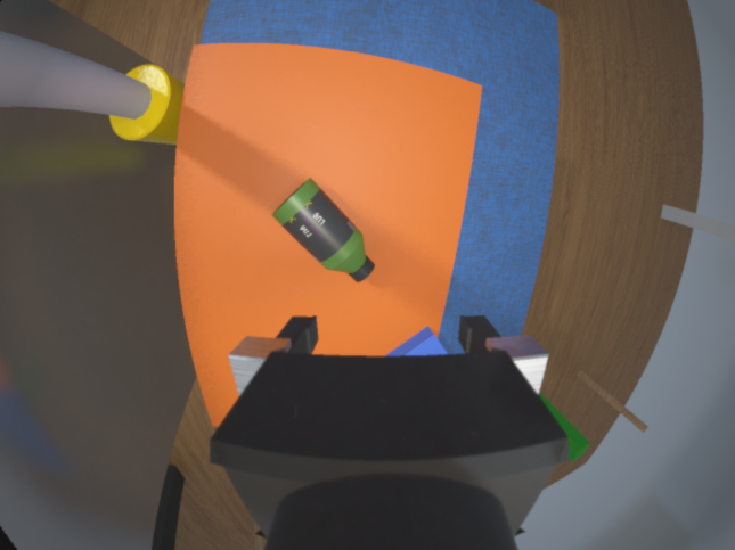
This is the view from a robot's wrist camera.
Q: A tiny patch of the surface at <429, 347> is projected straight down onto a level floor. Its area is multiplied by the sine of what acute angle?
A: about 89 deg
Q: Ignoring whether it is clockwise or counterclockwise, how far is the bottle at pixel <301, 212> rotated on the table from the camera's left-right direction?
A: about 49 deg
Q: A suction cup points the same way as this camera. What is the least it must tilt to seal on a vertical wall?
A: about 66 deg
